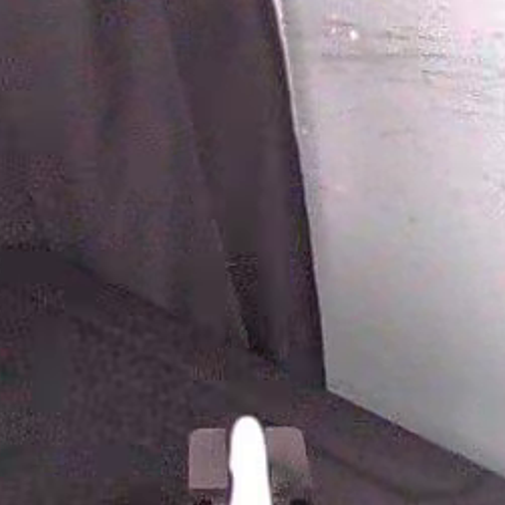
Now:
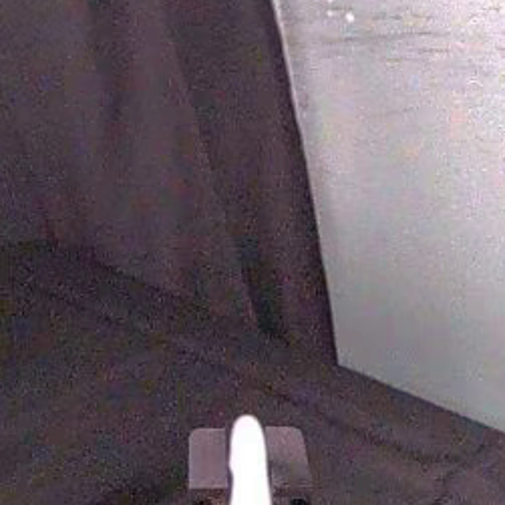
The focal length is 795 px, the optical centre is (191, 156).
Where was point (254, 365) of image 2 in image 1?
[242, 386]
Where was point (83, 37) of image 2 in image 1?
[83, 41]
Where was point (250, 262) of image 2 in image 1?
[241, 275]
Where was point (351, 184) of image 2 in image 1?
[346, 201]
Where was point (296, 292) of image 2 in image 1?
[287, 308]
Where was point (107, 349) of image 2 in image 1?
[93, 361]
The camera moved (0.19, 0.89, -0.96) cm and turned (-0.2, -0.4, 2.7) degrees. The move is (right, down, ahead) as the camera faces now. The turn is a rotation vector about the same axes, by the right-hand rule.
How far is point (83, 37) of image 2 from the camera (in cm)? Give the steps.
In image 1: (83, 41)
Lens distortion: small
Without the rotation = (83, 41) rotated by (0.2, 0.4, -2.7) degrees = (83, 43)
Shift in y = 43 - 37 = 6 px, too small to triangulate
Depth by eye ~ 86.9 cm
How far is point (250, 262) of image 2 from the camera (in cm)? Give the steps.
In image 1: (241, 275)
Lens distortion: small
Without the rotation = (241, 275) rotated by (0.2, 0.4, -2.7) degrees = (252, 270)
Shift in y = 270 - 262 = 8 px, too small to triangulate
Depth by eye ~ 96.6 cm
